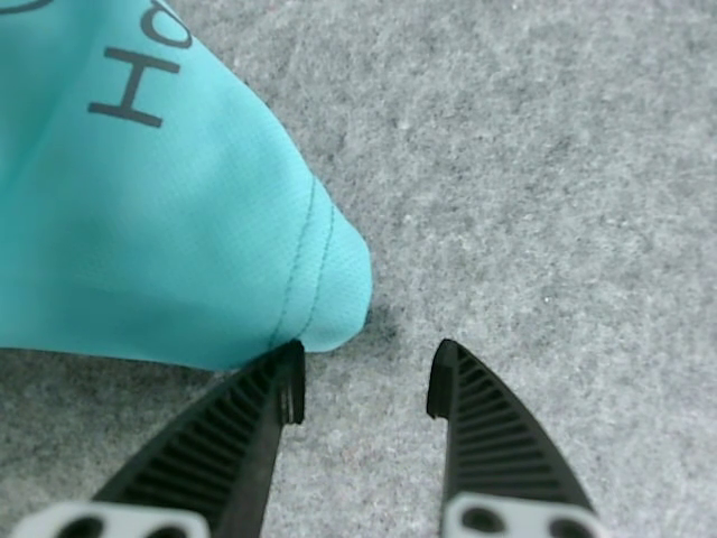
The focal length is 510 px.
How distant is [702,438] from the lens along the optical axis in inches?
5.57

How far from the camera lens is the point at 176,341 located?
0.119 meters

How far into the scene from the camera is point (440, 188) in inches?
5.67

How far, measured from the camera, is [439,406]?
0.117 meters

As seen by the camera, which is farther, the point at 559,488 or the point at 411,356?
the point at 411,356

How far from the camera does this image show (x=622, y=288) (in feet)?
0.470

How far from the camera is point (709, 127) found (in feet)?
0.470

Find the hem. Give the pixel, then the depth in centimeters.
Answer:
(326, 291), 12.5 centimeters

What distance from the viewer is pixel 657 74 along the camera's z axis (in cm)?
14.4

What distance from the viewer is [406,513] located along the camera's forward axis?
14.4cm

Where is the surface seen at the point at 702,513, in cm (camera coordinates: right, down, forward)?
(9.9, 7.0, 14.1)

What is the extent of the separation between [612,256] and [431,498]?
85mm

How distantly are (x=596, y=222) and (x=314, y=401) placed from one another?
0.094 metres

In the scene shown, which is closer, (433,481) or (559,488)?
(559,488)

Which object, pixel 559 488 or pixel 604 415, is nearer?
pixel 559 488

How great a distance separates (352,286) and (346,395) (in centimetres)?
3.5

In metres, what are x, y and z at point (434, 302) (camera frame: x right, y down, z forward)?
(0.024, 0.011, 0.144)

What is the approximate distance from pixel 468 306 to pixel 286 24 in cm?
9.5
